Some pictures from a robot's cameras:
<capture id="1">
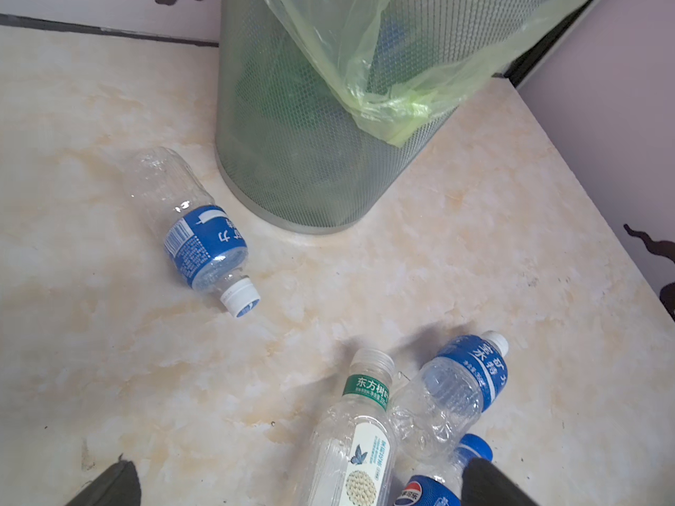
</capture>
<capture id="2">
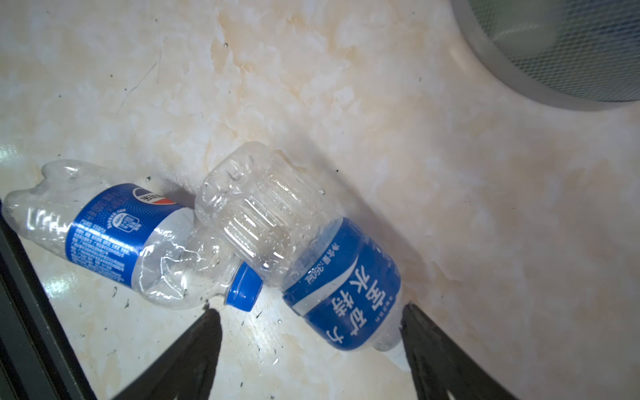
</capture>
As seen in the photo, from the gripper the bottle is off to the left.
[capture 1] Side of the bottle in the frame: left.
